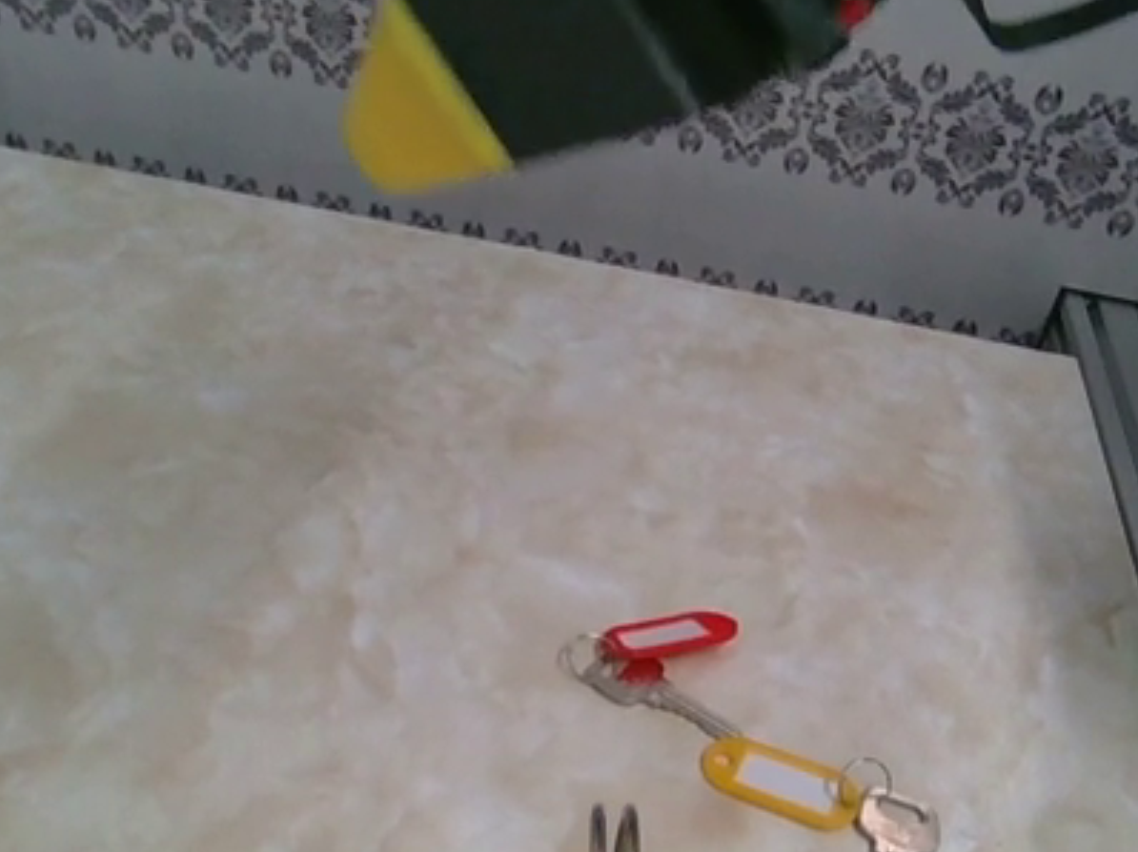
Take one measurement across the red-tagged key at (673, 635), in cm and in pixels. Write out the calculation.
True size ≈ 4.8 cm
Edge pixels: (601, 649), (736, 624)
Size in the image = √((736 − 601)² + (649 − 624)²) = 137 px
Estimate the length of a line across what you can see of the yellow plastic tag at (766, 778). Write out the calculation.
True size ≈ 5.0 cm
Edge pixels: (701, 757), (858, 809)
Size in the image = √((858 − 701)² + (809 − 757)²) = 165 px
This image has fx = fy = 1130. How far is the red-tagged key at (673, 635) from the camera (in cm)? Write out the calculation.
Distance from the camera = focal length × true size ÷ size in the image = 1130 × 4.8 ÷ 137 = 39.6 cm
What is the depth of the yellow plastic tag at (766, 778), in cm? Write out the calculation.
Distance from the camera = focal length × true size ÷ size in the image = 1130 × 5.0 ÷ 165 = 34.2 cm
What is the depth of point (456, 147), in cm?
20.3
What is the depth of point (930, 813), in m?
0.34
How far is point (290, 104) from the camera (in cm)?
65.3
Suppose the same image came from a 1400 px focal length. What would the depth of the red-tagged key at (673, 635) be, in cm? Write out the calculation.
Distance from the camera = focal length × true size ÷ size in the image = 1400 × 4.8 ÷ 137 = 49.1 cm
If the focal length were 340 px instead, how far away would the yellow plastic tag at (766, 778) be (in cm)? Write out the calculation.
Distance from the camera = focal length × true size ÷ size in the image = 340 × 5.0 ÷ 165 = 10.3 cm
